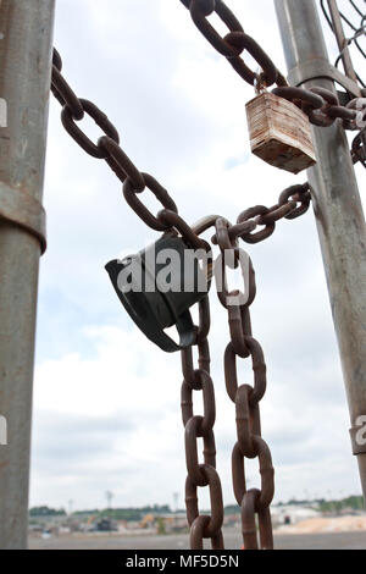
The padlock located at (160, 293) width? 6.5 centimetres
